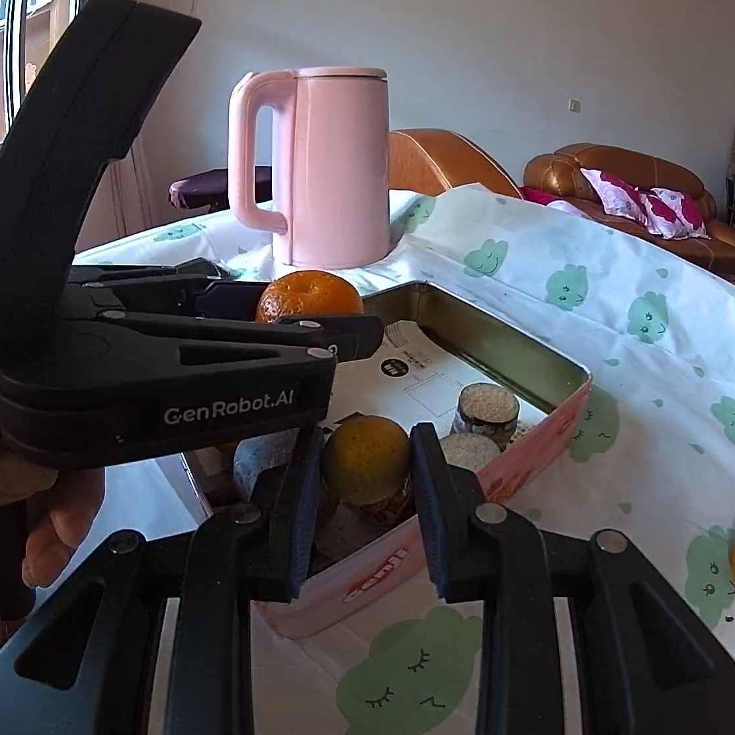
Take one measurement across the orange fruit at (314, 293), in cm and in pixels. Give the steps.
Real size: about 4.1 cm
Opposite edges: (260, 299), (355, 289)
Size in pixels = sqrt((355 - 260)^2 + (299 - 289)^2) = 96 px
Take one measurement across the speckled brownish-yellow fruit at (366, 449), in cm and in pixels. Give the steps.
Real size: about 2.6 cm
Opposite edges: (366, 415), (366, 505)
Size in pixels = 505 - 415 = 90 px
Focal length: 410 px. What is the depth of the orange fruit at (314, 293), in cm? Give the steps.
Distance from the camera = focal length * real size / size in pixels = 410 * 4.1 / 96 = 17.5 cm
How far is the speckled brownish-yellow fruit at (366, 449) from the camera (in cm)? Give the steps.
Distance from the camera = focal length * real size / size in pixels = 410 * 2.6 / 90 = 11.8 cm
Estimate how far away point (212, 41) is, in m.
1.763
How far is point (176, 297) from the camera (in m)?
0.157
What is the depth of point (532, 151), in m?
2.444
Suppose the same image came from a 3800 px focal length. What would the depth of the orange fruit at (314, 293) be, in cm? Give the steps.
Distance from the camera = focal length * real size / size in pixels = 3800 * 4.1 / 96 = 162.3 cm
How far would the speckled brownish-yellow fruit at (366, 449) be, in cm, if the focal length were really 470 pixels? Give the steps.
Distance from the camera = focal length * real size / size in pixels = 470 * 2.6 / 90 = 13.6 cm
